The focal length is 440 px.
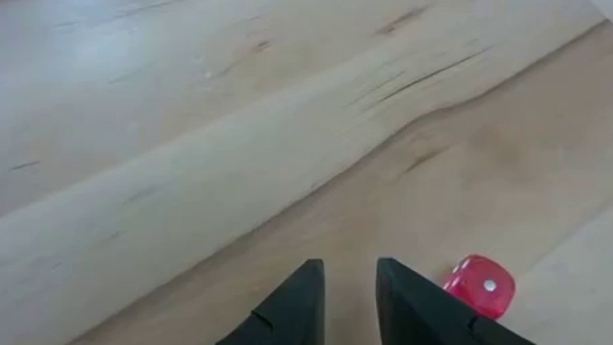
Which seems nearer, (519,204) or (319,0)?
(519,204)

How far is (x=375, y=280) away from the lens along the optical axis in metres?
0.119

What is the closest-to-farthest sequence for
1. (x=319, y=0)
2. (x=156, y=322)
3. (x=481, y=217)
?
(x=156, y=322)
(x=481, y=217)
(x=319, y=0)

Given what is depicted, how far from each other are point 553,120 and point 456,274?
0.070m

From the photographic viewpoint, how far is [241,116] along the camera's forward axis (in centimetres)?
13.7

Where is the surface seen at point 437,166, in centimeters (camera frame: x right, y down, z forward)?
(4.1, -0.2, 13.7)

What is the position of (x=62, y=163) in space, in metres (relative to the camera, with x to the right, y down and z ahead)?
(-0.069, -0.002, 0.124)

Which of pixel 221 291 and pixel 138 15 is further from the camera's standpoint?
pixel 138 15

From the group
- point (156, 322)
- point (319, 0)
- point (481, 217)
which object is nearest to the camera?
point (156, 322)

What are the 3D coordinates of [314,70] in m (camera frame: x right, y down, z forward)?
(0.003, -0.034, 0.147)

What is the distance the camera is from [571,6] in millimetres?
175

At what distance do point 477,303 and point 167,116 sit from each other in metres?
0.104

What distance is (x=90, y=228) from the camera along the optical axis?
0.383ft

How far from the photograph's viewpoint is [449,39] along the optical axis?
160 mm

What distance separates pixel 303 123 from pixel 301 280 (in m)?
0.062

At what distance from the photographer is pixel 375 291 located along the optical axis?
0.369 ft

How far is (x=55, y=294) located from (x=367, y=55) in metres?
0.118

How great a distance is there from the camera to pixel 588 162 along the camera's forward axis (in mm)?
144

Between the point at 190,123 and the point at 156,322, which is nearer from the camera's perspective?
the point at 156,322

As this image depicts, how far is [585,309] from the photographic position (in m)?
0.122

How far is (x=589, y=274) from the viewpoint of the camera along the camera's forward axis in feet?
0.416

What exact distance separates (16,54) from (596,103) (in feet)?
0.638
